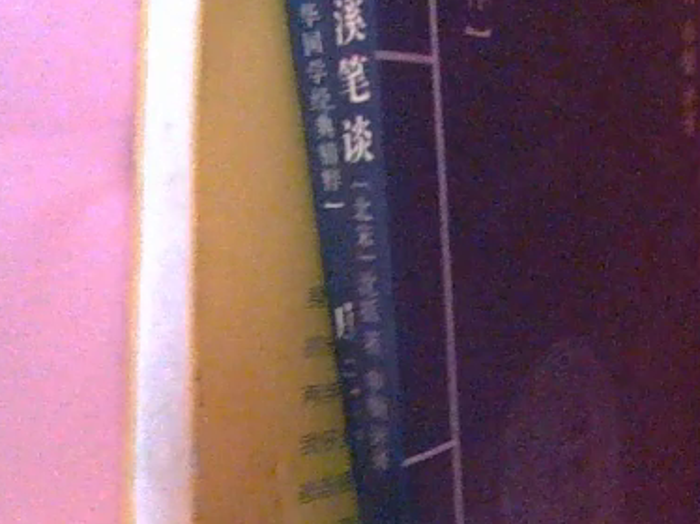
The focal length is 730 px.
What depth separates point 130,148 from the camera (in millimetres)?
131

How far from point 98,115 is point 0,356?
0.042 metres

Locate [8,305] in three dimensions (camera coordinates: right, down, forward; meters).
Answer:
(-0.053, 0.007, 0.120)

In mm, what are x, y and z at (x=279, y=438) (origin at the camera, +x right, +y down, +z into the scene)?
(-10, 25, 105)

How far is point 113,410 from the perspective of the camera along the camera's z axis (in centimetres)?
12.9

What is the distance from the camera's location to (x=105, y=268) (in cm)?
12.9

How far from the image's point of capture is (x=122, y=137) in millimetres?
130

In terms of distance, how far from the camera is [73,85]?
126 mm

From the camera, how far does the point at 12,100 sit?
0.396 feet

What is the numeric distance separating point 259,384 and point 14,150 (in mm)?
55

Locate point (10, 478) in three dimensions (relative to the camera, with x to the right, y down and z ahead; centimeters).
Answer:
(-5.4, 3.5, 12.1)

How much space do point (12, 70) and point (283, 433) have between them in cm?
7.0

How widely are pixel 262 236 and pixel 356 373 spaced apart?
2.3 centimetres

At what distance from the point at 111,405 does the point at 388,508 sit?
54 millimetres

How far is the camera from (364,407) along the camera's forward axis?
0.343 feet

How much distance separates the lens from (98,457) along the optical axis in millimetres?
128

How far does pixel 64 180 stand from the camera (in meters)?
0.125
